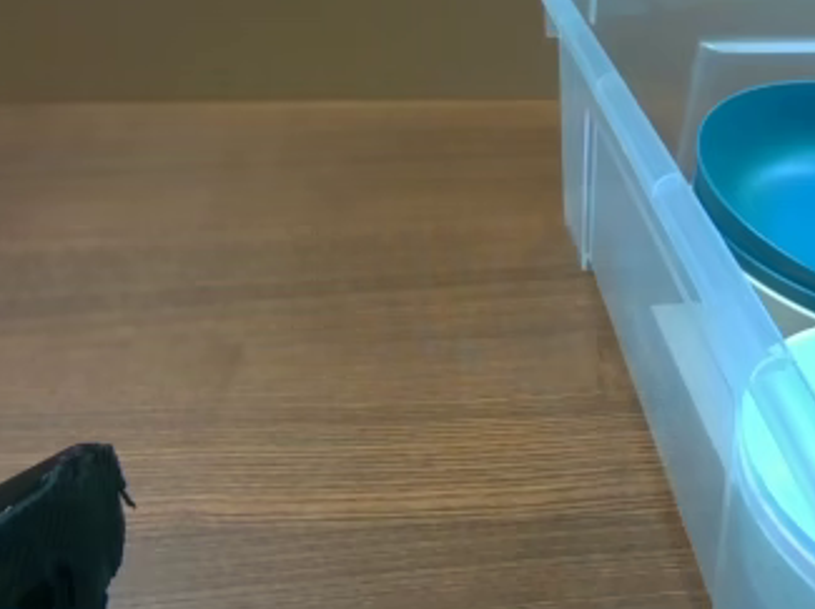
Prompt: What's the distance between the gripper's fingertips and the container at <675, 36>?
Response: about 38.6 cm

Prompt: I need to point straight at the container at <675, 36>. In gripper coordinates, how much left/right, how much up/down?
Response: right 8.7 cm; down 4.6 cm

